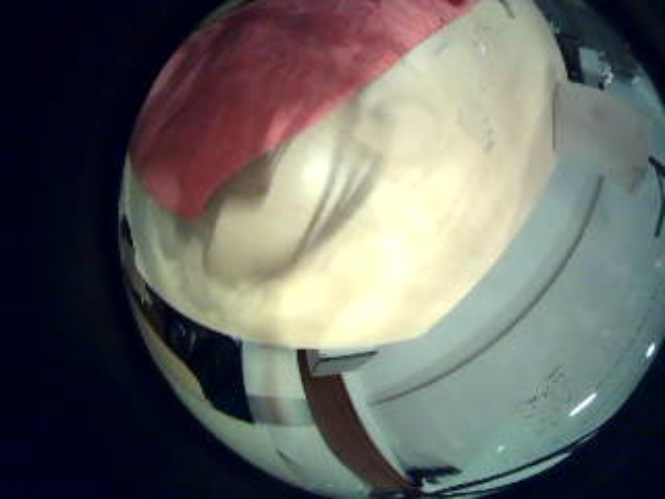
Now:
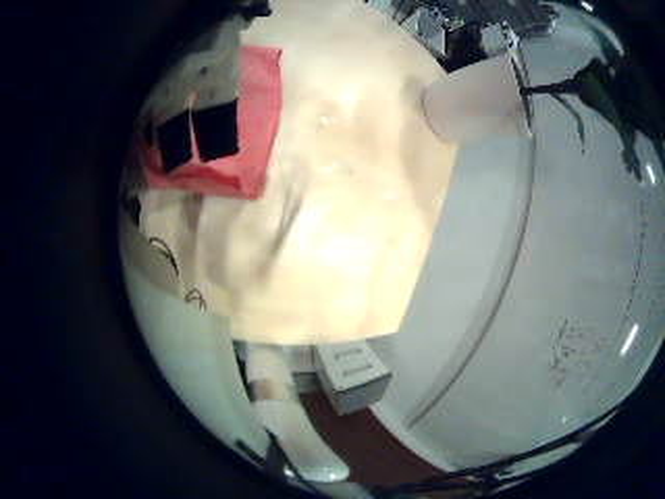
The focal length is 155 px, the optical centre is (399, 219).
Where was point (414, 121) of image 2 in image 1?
[547, 114]
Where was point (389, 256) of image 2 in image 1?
[465, 269]
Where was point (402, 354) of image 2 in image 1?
hidden
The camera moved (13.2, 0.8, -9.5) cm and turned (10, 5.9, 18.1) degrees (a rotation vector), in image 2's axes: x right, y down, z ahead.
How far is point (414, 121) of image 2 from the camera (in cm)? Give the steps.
Match in image 1: (547, 114)
Lens distortion: too large to triangulate
Depth ~ 30.8 cm
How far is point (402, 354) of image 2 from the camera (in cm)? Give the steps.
Match in image 1: hidden, so can't triangulate
Depth ~ 85.3 cm
